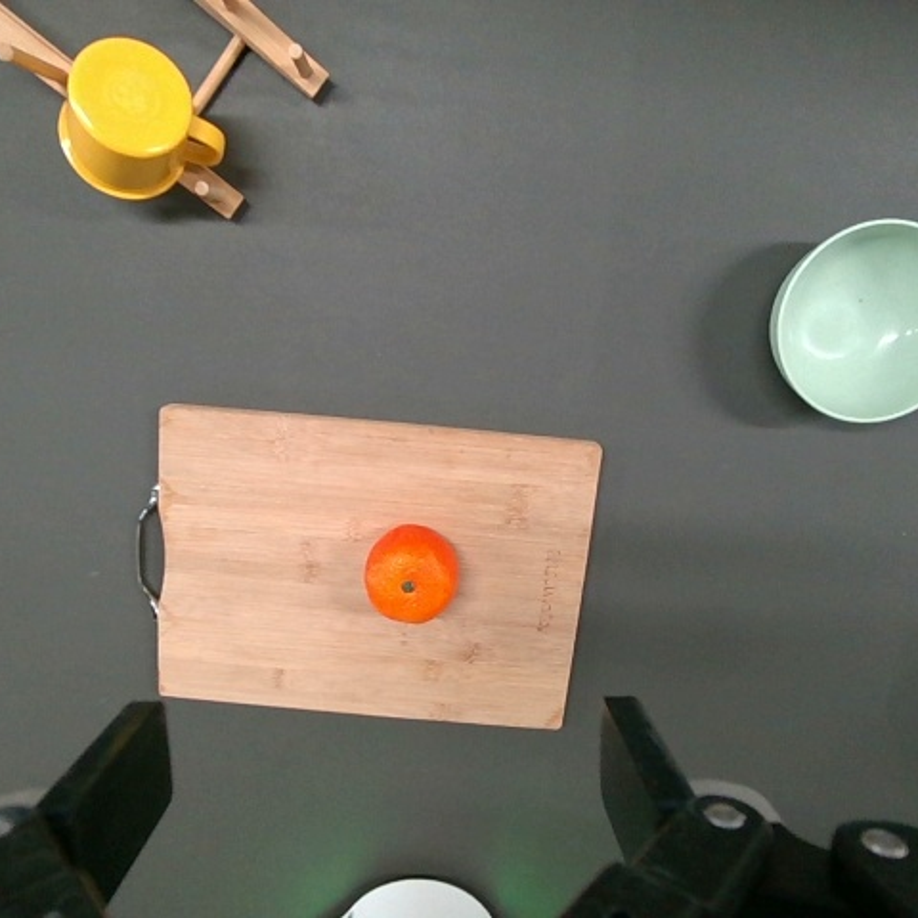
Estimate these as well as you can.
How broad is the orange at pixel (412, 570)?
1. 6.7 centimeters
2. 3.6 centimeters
1. 6.7 centimeters

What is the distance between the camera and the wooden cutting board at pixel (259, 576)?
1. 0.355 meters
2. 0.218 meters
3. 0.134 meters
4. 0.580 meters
4. 0.580 meters

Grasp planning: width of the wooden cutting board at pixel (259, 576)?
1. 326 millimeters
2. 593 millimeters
1. 326 millimeters

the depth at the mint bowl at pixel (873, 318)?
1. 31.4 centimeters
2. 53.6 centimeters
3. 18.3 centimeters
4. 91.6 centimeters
2. 53.6 centimeters

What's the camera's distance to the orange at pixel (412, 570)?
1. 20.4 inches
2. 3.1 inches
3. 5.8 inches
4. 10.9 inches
1. 20.4 inches

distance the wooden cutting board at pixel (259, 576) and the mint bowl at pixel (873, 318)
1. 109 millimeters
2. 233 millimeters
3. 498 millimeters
3. 498 millimeters

